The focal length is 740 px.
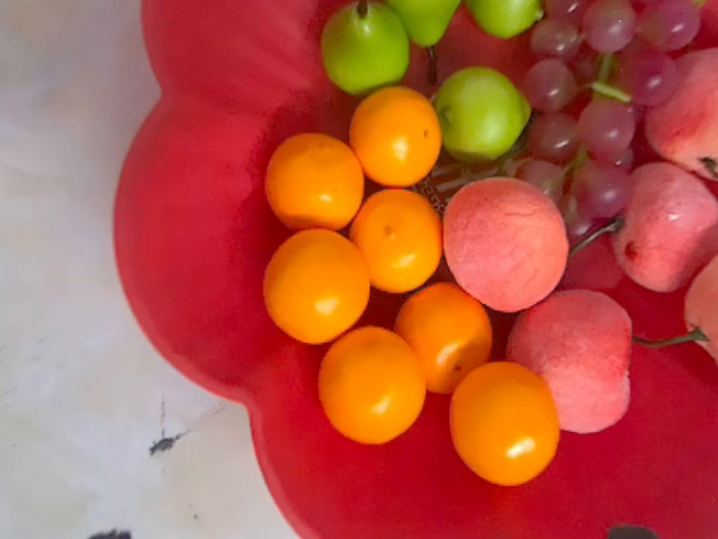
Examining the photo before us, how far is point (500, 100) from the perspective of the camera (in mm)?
247

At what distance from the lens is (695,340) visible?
0.243m

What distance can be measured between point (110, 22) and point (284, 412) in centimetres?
14.5

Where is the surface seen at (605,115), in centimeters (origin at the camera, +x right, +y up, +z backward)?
(8.3, 5.0, -24.5)

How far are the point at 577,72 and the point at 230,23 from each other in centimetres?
12.5

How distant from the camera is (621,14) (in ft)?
0.777

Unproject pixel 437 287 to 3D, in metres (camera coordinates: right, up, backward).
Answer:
(0.027, -0.004, -0.251)

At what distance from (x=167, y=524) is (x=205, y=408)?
0.119 ft

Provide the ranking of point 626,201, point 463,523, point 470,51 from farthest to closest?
point 470,51 > point 626,201 > point 463,523

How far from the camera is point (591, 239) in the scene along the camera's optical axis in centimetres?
26.1

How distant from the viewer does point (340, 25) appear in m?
0.243

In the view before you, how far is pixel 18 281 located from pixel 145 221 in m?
0.066

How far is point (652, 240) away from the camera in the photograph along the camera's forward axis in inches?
9.58

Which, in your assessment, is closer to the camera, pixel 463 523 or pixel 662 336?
pixel 463 523

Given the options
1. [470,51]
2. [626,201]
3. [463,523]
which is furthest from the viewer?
[470,51]

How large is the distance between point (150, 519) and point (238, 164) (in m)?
0.114

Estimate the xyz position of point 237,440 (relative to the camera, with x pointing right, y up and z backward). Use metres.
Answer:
(-0.041, -0.053, -0.264)

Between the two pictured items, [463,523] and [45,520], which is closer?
[463,523]

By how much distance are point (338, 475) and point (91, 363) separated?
93 millimetres

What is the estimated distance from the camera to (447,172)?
262 millimetres

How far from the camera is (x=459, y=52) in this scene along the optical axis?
274 millimetres

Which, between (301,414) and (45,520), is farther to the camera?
(45,520)

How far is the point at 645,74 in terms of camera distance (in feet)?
0.796
